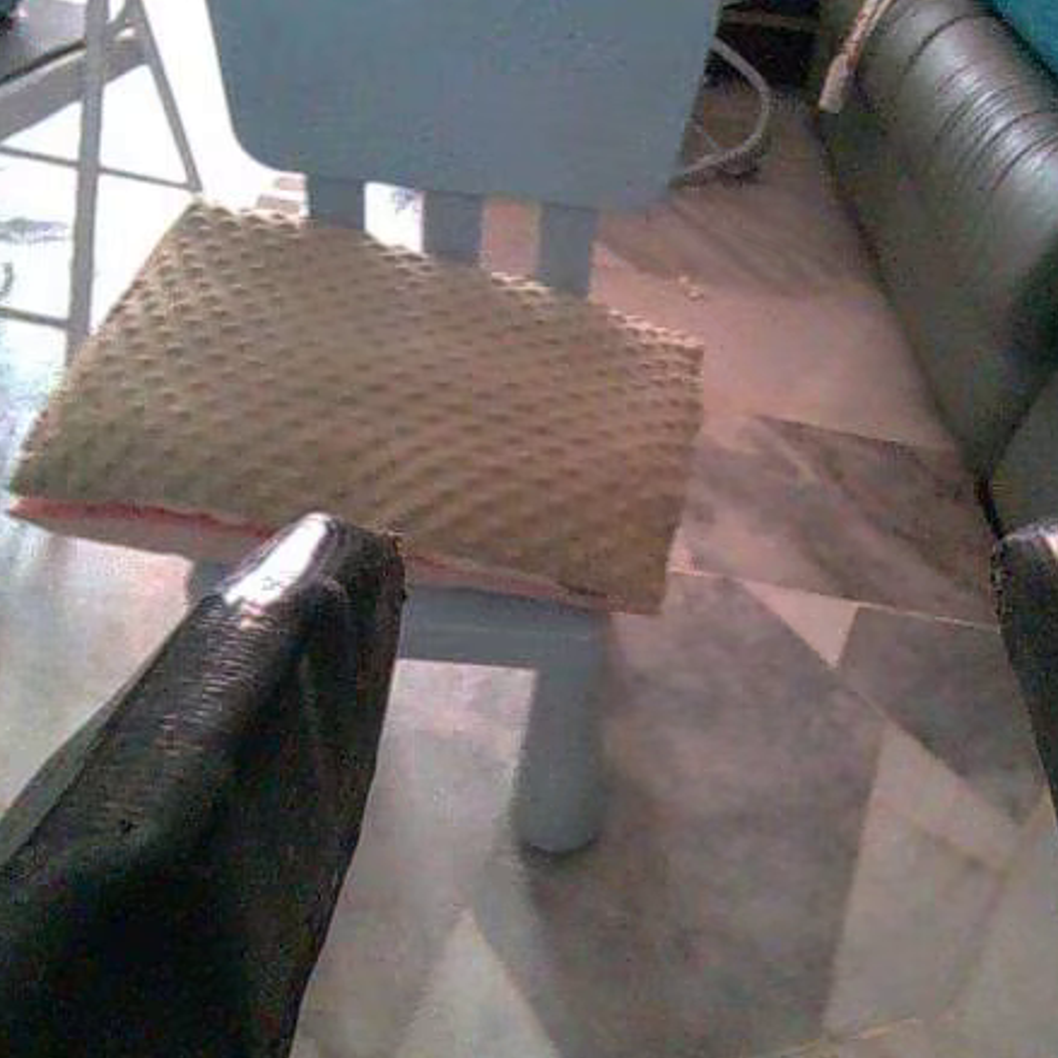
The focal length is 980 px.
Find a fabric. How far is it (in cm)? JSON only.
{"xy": [285, 367], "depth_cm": 63.5}
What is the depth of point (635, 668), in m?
0.999
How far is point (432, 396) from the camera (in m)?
0.637
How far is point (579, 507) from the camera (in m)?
0.606
